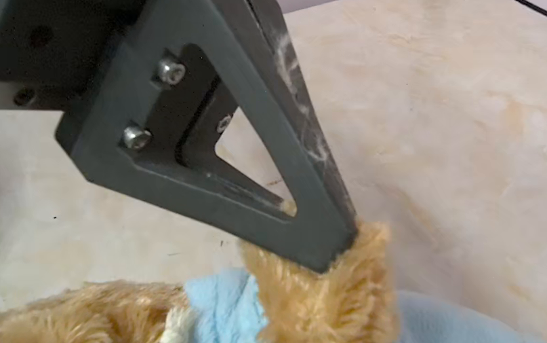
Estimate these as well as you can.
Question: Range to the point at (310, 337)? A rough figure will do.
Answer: about 115 millimetres

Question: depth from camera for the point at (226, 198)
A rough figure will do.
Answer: about 125 millimetres

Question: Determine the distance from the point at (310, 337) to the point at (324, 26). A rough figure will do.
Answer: about 544 millimetres

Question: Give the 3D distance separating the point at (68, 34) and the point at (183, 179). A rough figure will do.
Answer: about 45 millimetres

